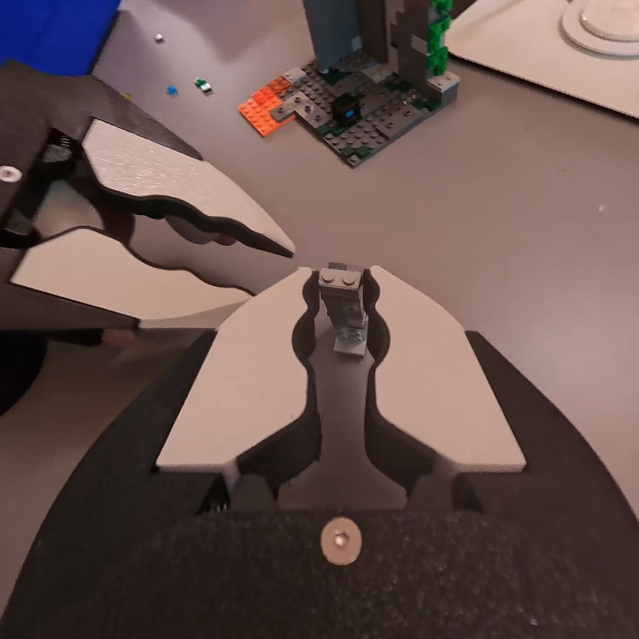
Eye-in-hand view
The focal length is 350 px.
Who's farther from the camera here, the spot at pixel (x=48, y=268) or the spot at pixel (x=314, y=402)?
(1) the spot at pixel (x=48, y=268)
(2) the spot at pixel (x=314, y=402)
(1)
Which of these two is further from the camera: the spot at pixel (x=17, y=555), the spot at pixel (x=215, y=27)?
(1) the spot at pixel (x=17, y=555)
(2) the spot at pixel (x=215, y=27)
(2)
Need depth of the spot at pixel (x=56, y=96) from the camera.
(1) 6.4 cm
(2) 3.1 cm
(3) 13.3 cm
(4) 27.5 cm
(3)
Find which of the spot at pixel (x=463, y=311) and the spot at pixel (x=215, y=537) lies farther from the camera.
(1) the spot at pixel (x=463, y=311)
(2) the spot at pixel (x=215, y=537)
(1)
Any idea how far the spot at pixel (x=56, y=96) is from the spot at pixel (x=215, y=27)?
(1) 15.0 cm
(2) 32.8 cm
(2)
